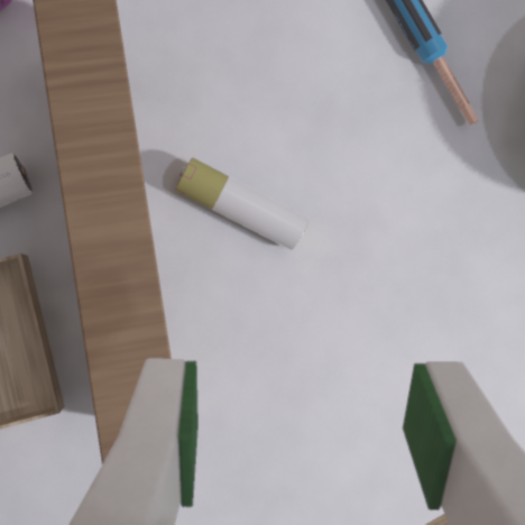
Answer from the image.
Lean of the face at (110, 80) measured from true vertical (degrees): 90°
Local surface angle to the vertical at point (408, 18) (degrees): 38°
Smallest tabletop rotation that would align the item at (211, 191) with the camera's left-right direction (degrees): 27°
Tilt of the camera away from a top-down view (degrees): 10°
